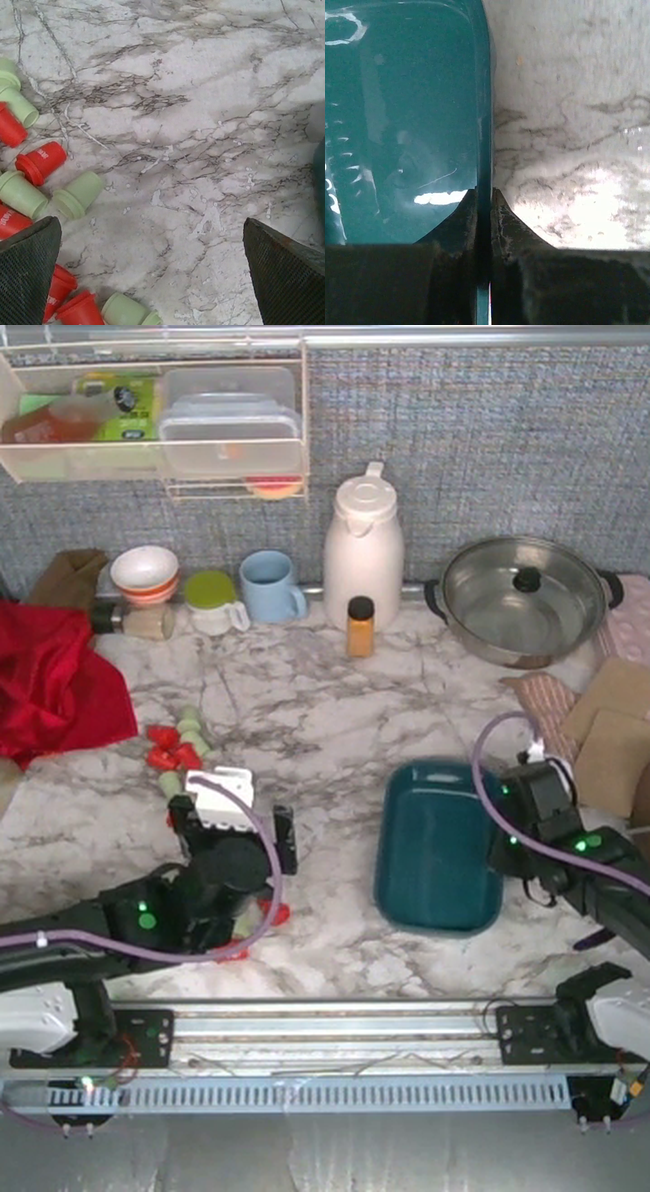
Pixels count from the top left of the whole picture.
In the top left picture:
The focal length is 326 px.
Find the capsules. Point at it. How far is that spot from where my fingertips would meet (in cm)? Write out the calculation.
Where the fingertips would meet: pixel (140, 224), depth ≈ 15.0 cm
Capsules: pixel (14, 193), depth ≈ 29.2 cm
Forward = object depth − fingertip depth = 29.2 − 15.0 = 14.2 cm
Right of the fingertips ≈ -12.0 cm
Down from the fingertips ≈ -1.0 cm
Straight-line distance = √(forward² + right² + down²) = √(14.2² + (-12.0)² + (-1.0)²) = 18.6 cm
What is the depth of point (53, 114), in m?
0.365
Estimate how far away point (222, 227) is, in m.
0.318
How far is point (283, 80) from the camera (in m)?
0.403
